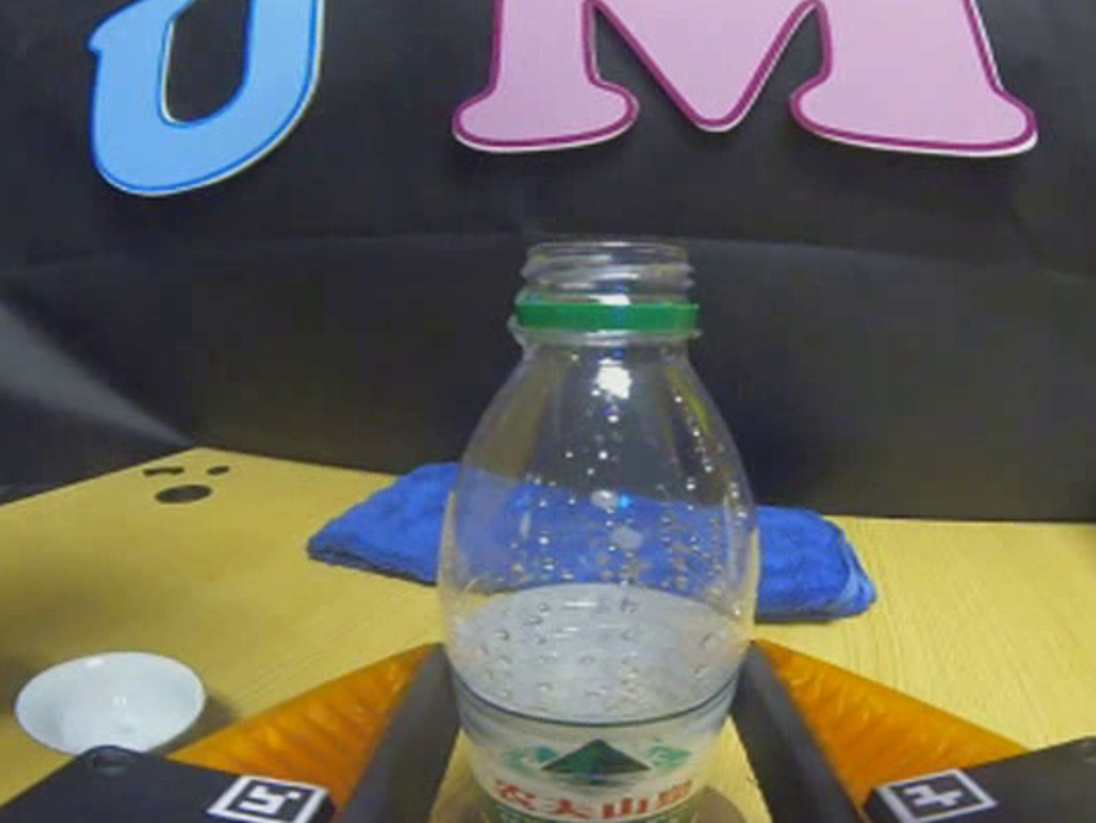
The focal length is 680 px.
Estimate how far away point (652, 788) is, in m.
0.127
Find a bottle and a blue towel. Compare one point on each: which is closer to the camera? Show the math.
Bottle: at (602, 561), depth ~ 11.2 cm
Blue towel: at (813, 588), depth ~ 36.4 cm
Depths: 11.2 < 36.4
Closer: bottle
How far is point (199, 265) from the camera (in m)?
0.566
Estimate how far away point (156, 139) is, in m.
0.502
